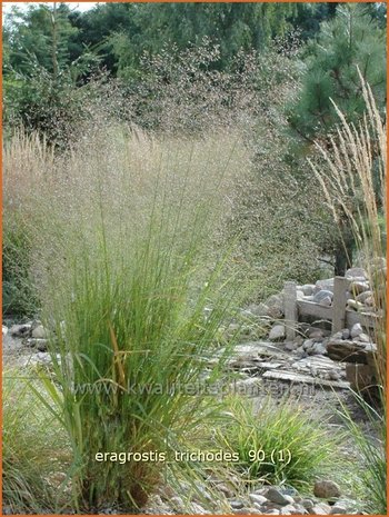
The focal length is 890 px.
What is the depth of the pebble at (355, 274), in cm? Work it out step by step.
Edge pixels: (344, 275), (366, 277)
Physical size ≈ 16.9 cm
Size in the image = √((366 − 344)² + (277 − 275)²) = 22 px
Depth = focal length × physical size ÷ size in the image = 890 × 16.9 ÷ 22 = 683.7 cm
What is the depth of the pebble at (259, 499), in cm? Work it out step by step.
Edge pixels: (249, 494), (266, 501)
Physical size ≈ 6.1 cm
Size in the image = √((266 − 249)² + (501 − 494)²) = 18 px
Depth = focal length × physical size ÷ size in the image = 890 × 6.1 ÷ 18 = 301.6 cm
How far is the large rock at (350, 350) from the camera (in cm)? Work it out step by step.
Edge pixels: (326, 348), (373, 354)
Physical size ≈ 24.6 cm
Size in the image = √((373 − 326)² + (354 − 348)²) = 47 px
Depth = focal length × physical size ÷ size in the image = 890 × 24.6 ÷ 47 = 465.8 cm
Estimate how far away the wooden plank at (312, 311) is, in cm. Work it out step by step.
Edge pixels: (297, 310), (332, 310)
Physical size ≈ 24.6 cm
Size in the image = 332 − 297 = 35 px
Depth = focal length × physical size ÷ size in the image = 890 × 24.6 ÷ 35 = 625.5 cm
